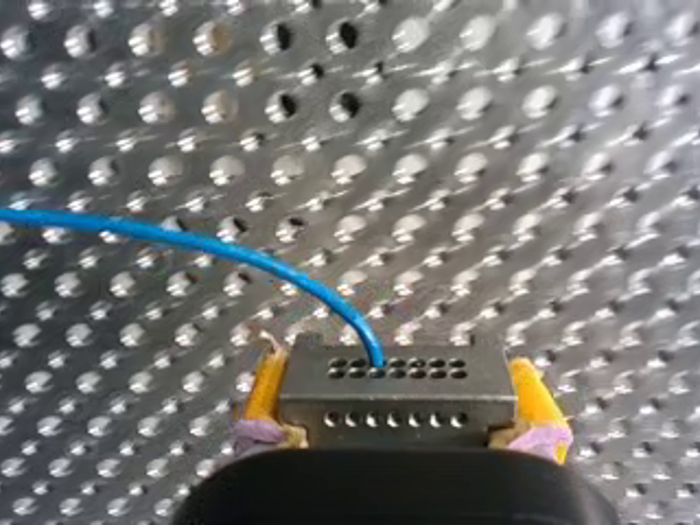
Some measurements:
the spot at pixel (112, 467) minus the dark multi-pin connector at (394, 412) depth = 15.6 cm.
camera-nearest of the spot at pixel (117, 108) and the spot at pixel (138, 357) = The spot at pixel (117, 108).
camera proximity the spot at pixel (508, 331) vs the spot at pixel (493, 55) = The spot at pixel (493, 55).
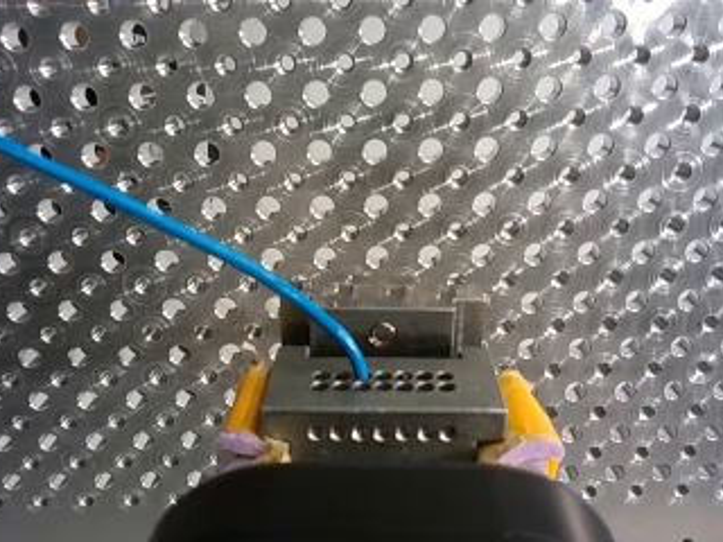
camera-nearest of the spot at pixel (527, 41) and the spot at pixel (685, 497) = The spot at pixel (527, 41).
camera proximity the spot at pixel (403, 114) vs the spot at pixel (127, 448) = The spot at pixel (403, 114).
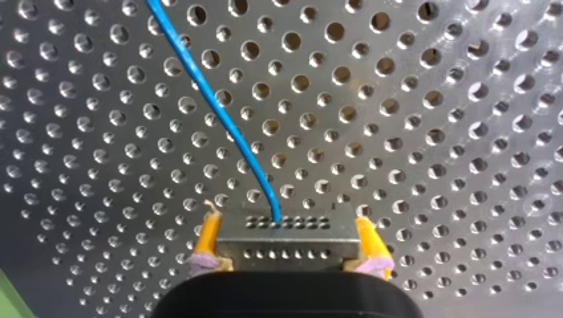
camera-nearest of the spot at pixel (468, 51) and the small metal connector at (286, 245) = The small metal connector at (286, 245).
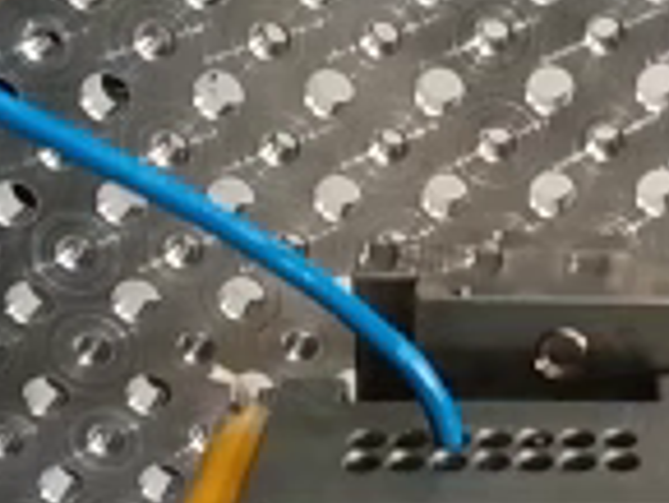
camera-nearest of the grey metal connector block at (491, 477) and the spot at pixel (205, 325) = The grey metal connector block at (491, 477).
